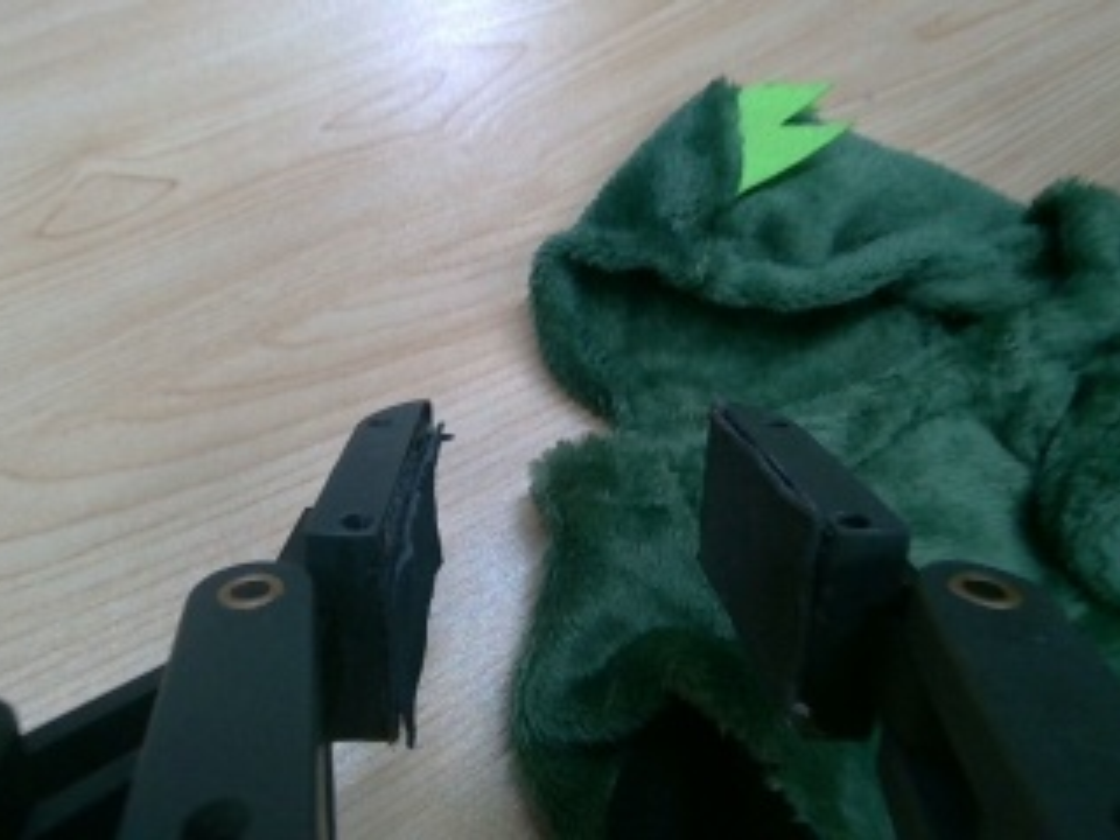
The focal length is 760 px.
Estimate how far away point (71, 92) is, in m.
0.184
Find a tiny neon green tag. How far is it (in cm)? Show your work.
Position in the image: (778, 145)
Edges: (743, 140), (831, 140)
Size in the image = 831 - 743 = 88 px
Physical size ≈ 1.8 cm
Distance from the camera = focal length × physical size / size in the image = 760 × 1.8 / 88 = 15.5 cm
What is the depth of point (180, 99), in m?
0.186
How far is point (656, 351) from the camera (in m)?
0.157
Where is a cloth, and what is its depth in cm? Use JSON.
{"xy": [985, 337], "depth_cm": 14.5}
